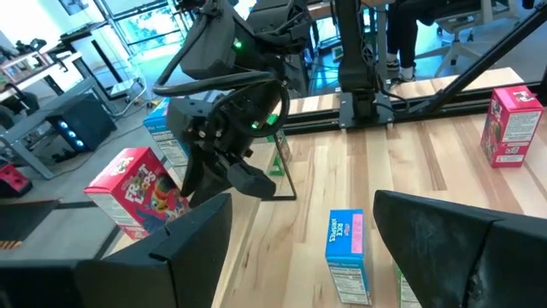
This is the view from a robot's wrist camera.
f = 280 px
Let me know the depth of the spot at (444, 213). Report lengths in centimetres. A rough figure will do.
About 7 centimetres
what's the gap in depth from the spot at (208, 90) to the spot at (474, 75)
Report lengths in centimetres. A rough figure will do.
About 32 centimetres
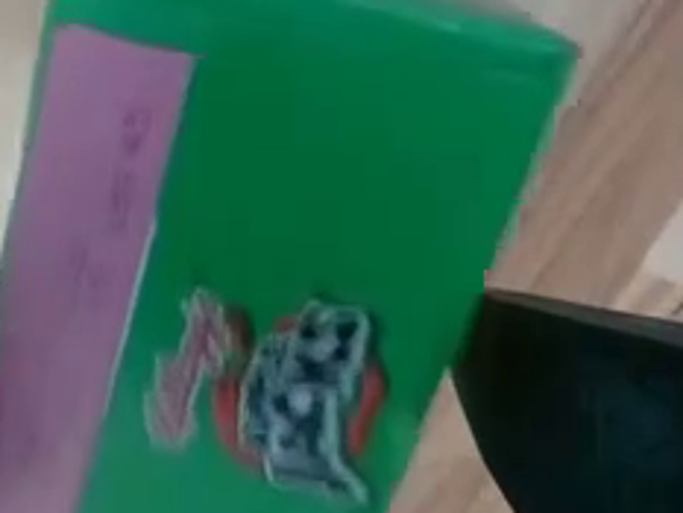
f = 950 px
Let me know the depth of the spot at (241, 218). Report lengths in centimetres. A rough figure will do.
About 9 centimetres
